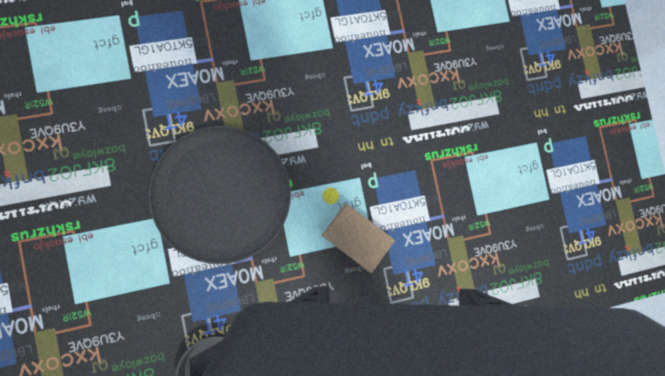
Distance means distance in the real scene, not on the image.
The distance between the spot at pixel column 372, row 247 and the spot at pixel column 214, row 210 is 0.192 m.
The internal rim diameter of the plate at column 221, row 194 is 0.157 m.
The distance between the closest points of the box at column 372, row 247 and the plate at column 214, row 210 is 0.047 m.
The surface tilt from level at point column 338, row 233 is 0 deg.
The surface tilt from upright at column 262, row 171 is 90 deg.
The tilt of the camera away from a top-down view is 8 deg.
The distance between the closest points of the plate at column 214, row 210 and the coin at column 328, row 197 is 0.040 m.
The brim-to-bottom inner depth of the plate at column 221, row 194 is 0.010 m.
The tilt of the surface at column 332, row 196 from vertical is 90 deg.
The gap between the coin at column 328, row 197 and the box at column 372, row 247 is 0.009 m.
